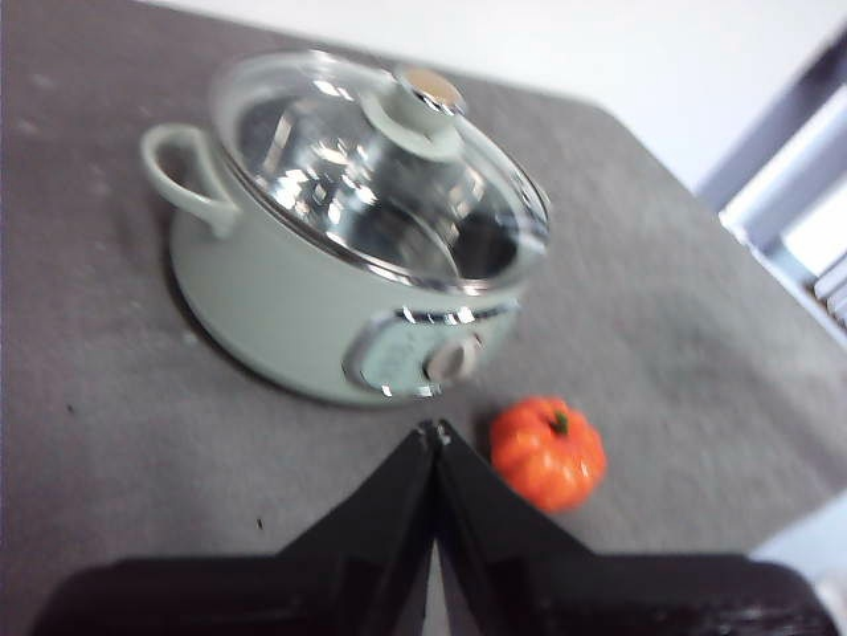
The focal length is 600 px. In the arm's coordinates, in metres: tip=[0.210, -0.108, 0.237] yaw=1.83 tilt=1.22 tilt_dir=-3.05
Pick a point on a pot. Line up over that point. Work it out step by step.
Pot: pixel (336, 252)
Going straight down, the gripper lands: below the image
Offset right in the image ≈ -0.014 m
Offset up in the image ≈ 0.176 m
Image right, in the arm's axes = (cos(yaw), sin(yaw)) = (cos(1.83), sin(1.83)) = (-0.256, 0.967)
Image up, in the arm's axes = (-sin(yaw), cos(yaw)) = (-0.967, -0.256)
Move = offset right × image right + offset up × image up = -0.014 × (-0.256, 0.967) + 0.176 × (-0.967, -0.256) = (-0.167, -0.059) m
Target = tip + move = (0.210, -0.108) + (-0.167, -0.059) = (0.043, -0.167) m
Distance to move = √((-0.167)² + (-0.059)²) = 0.177 m
Lined up before moving (within 0.02 m)? 0.177 ≥ 0.02, so no
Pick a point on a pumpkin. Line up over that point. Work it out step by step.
Pumpkin: pixel (548, 453)
Going straight down, the gripper lands: below the image
Offset right in the image ≈ 0.166 m
Offset up in the image ≈ 0.159 m
Image right, in the arm's axes = (cos(yaw), sin(yaw)) = (cos(1.83), sin(1.83)) = (-0.256, 0.967)
Image up, in the arm's axes = (-sin(yaw), cos(yaw)) = (-0.967, -0.256)
Move = offset right × image right + offset up × image up = 0.166 × (-0.256, 0.967) + 0.159 × (-0.967, -0.256) = (-0.196, 0.120) m
Target = tip + move = (0.210, -0.108) + (-0.196, 0.120) = (0.014, 0.012) m
Distance to move = √((-0.196)² + 0.120²) = 0.230 m
Lined up before moving (within 0.02 m)? 0.230 ≥ 0.02, so no
